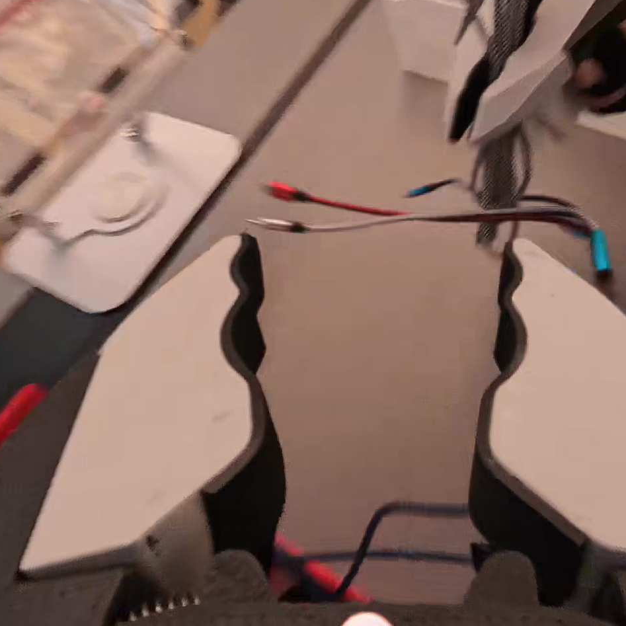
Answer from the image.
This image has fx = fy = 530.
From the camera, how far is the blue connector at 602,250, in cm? 38.3 centimetres.
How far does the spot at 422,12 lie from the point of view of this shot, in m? I'd estimate 0.456 metres.
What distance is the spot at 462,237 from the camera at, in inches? Roughly 17.3 inches.
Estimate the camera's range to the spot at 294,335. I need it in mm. Estimated at 448 millimetres.
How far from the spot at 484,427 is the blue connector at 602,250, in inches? Just about 14.7 inches.
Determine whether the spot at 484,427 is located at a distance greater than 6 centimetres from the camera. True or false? True
